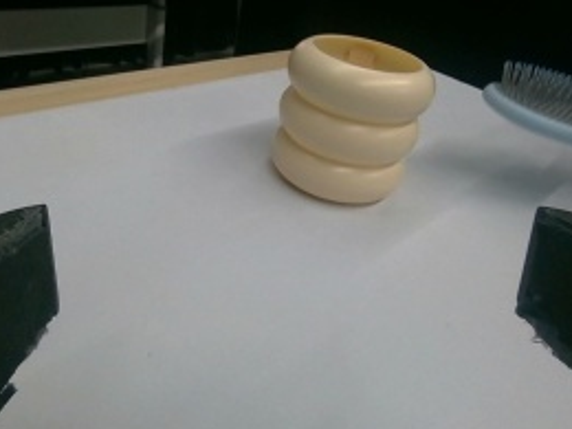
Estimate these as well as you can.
[request] Would a 180 millimetres slot accommodate the cream holder seen at (355, 97) widthwise?
[reply] yes
[request] If I'm looking through this camera, how far away is the brush seen at (546, 100)?
[reply] 368 millimetres
[request] please estimate depth for the cream holder seen at (355, 97)
[reply] 301 millimetres
